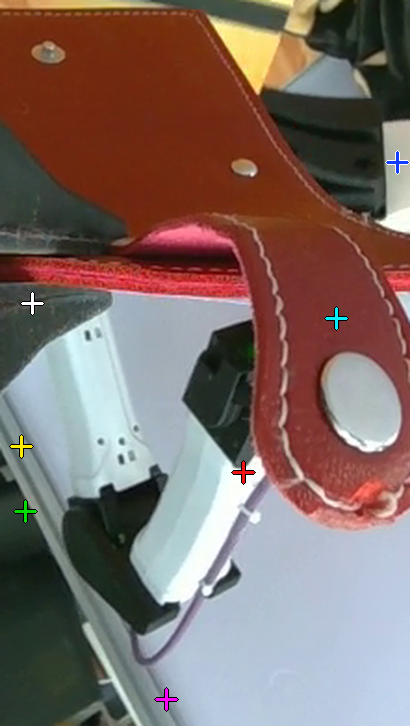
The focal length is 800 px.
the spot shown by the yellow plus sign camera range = 99.1 centimetres.
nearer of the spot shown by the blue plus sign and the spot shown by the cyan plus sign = The spot shown by the cyan plus sign.
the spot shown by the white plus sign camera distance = 9.9 centimetres.
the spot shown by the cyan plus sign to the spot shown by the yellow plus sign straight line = 90.7 centimetres.
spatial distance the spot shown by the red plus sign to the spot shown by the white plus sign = 41.1 centimetres.
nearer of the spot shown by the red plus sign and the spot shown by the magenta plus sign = The spot shown by the red plus sign.
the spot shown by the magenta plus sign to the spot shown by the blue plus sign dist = 69.1 centimetres.
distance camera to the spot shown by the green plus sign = 256.8 centimetres.
